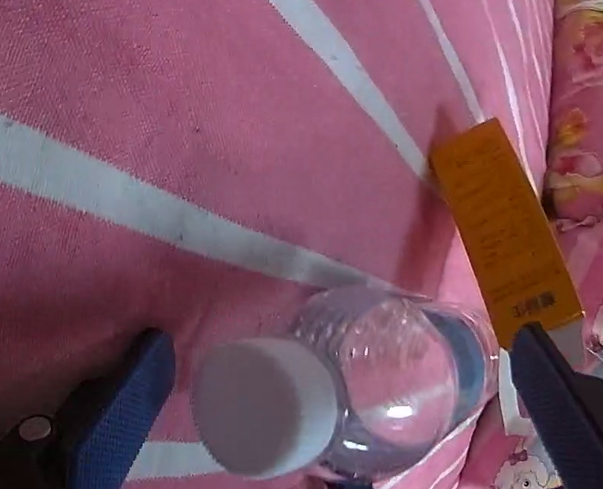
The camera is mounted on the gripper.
Prompt: Need depth of the point at (142, 305) from the camera.
Response: About 9.6cm.

Prompt: Which is more close to camera, the point at (74, 365) or the point at (563, 235)?
Response: The point at (74, 365).

Prompt: Does the point at (466, 431) lie beyond 100cm of the camera?
Response: No.

Prompt: What's the spatial distance between the point at (142, 305) and the point at (552, 191)?
Response: About 72.3cm.

Prompt: Please tell me whether the point at (289, 401) or the point at (552, 191) is farther from the camera.
Response: The point at (552, 191).

